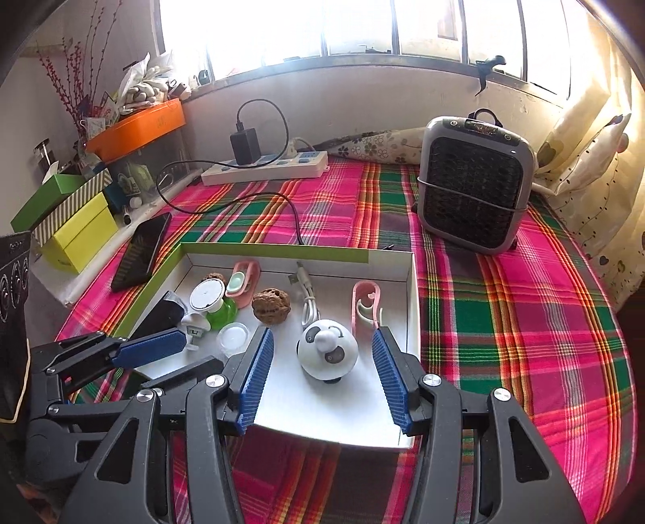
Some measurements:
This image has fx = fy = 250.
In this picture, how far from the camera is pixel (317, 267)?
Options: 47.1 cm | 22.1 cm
22.1 cm
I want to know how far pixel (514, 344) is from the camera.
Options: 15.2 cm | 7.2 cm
15.2 cm
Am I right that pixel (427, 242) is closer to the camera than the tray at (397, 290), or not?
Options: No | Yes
No
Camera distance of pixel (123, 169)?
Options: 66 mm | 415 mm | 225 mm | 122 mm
415 mm
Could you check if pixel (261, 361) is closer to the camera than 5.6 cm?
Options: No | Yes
No
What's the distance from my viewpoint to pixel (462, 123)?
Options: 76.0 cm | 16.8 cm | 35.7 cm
16.8 cm
